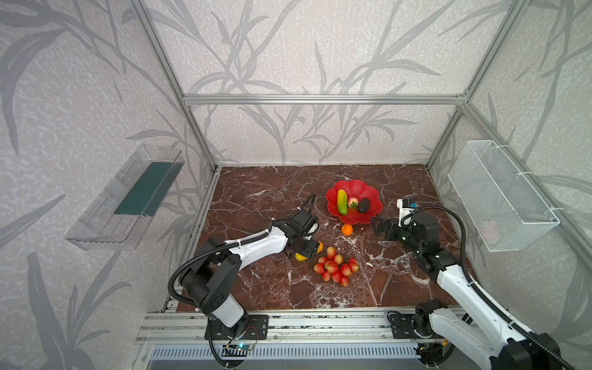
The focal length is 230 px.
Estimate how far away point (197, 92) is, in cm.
95.2
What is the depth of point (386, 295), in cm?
82.6
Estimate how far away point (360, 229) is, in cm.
99.8
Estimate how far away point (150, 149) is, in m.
0.78
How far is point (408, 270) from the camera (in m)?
0.88
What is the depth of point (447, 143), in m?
1.12
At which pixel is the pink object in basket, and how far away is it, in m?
(488, 230), 0.753 m
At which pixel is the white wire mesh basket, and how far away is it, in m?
(502, 217), 0.788 m
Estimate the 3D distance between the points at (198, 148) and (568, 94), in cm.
135.6
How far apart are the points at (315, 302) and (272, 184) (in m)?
0.59
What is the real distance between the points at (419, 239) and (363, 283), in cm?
32.6
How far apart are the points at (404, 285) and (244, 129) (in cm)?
96.7
